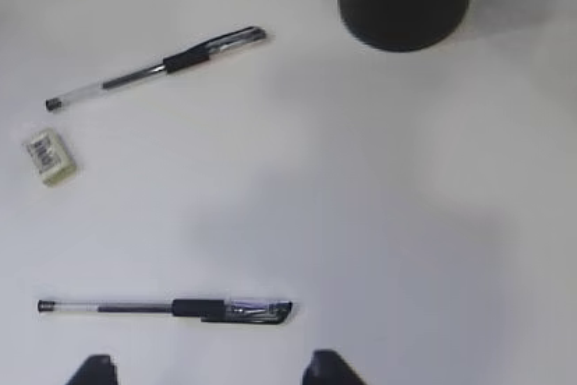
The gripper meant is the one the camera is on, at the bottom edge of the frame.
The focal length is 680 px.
[request] How far from the tips of my gripper is the pen near (204, 52)? (Unit: centimetres)
[reply] Something like 34.7 centimetres.
